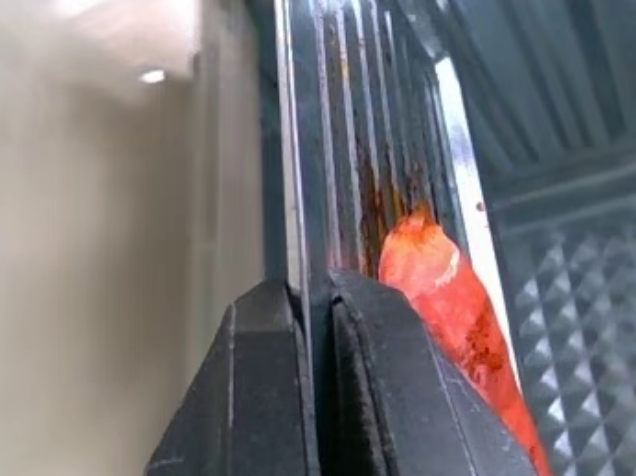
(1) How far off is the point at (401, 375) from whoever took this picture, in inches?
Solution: Somewhere near 2.8 inches.
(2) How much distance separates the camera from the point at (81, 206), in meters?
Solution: The camera is 0.211 meters from the point at (81, 206).
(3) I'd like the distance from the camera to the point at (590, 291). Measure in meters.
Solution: About 0.281 meters from the camera.
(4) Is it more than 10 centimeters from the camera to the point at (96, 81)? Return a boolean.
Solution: True
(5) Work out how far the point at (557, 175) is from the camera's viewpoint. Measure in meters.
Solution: I'd say 0.296 meters.
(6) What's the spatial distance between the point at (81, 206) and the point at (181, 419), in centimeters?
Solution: About 15.6 centimeters.
